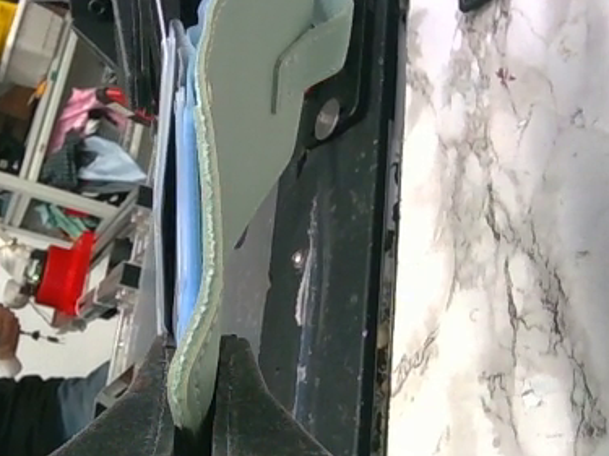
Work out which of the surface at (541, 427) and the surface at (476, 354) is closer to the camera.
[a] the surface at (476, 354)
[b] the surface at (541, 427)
[b]
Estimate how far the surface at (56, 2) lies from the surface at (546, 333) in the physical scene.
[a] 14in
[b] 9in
[b]
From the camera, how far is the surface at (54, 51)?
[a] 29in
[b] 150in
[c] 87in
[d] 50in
[c]
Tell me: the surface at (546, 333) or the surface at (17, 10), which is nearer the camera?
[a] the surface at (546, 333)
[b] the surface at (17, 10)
[a]
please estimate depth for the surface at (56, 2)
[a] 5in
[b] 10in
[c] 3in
[b]
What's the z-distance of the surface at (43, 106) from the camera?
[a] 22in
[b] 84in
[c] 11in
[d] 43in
[b]
